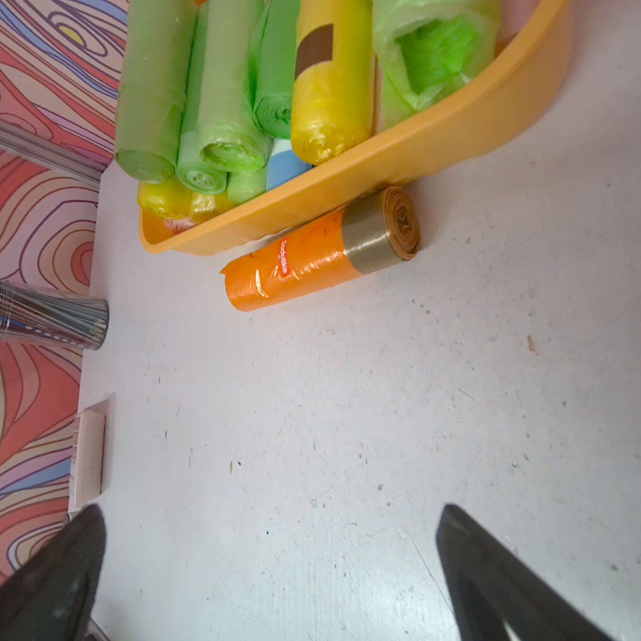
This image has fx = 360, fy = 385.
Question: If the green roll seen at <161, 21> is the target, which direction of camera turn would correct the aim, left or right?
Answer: Left.

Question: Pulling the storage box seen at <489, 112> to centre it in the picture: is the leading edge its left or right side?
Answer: Left.

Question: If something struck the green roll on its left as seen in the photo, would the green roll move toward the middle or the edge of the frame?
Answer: The middle.

